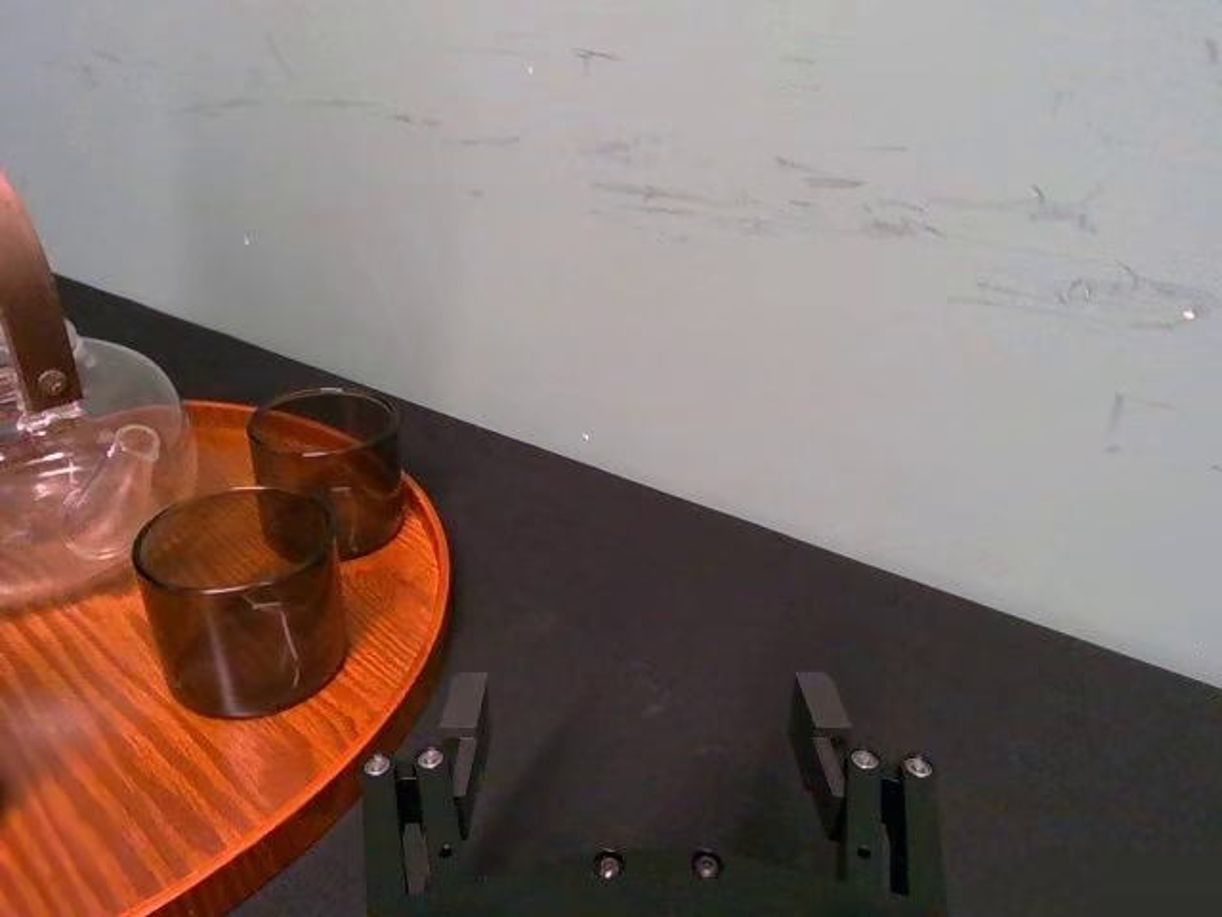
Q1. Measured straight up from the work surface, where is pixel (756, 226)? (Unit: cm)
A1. 15.7 cm.

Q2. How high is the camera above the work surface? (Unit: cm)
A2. 22.7 cm.

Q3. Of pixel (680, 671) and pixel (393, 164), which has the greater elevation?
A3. Pixel (393, 164).

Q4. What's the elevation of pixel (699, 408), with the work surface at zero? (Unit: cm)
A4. 5.3 cm.

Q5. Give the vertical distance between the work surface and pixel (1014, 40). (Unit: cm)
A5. 24.7 cm.

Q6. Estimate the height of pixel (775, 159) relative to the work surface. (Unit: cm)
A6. 18.9 cm.

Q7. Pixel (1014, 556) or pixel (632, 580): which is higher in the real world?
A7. Pixel (1014, 556).

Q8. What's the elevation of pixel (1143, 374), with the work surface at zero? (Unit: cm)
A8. 12.9 cm.

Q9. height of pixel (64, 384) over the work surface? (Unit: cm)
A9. 9.8 cm.

